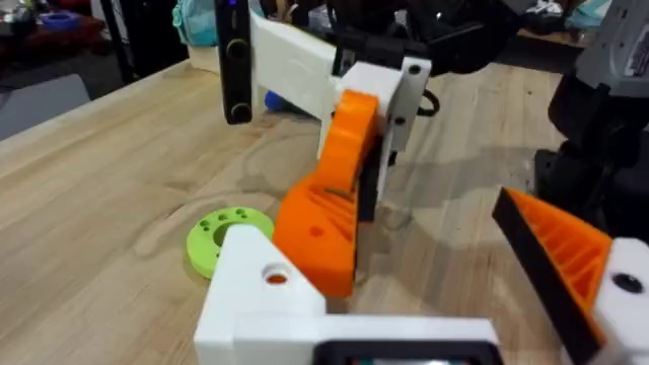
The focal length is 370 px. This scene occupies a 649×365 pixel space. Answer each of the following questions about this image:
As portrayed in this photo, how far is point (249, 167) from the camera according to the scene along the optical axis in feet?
1.617

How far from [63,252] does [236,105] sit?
226 millimetres

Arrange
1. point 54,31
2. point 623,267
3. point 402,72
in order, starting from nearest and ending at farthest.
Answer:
point 623,267, point 402,72, point 54,31

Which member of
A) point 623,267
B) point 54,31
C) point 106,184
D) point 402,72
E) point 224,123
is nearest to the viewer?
point 623,267

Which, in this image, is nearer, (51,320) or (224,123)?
(51,320)

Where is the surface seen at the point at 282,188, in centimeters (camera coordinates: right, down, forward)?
(-4.9, 0.2, 46.2)

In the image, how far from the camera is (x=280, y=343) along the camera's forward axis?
90mm

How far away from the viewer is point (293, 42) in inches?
11.22

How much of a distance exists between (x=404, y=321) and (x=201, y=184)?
0.410m

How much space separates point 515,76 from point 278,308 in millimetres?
870

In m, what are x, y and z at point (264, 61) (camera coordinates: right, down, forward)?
(-0.049, -0.107, 0.316)

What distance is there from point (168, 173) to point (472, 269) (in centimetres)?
37.7

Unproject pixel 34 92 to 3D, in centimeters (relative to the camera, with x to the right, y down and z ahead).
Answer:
(-105.7, -34.5, 136.1)

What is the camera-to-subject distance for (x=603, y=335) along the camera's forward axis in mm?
99

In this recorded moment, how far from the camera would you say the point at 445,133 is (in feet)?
1.942

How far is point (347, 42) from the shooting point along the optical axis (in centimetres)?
25.4

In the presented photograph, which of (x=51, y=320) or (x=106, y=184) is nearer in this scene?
(x=51, y=320)

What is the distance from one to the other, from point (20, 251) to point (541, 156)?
0.642 metres

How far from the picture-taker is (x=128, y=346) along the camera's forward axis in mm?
293

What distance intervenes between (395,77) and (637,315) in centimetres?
16.9

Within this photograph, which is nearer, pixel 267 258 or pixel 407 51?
pixel 267 258

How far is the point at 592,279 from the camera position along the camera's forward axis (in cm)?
11.3

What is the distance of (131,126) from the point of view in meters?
0.569
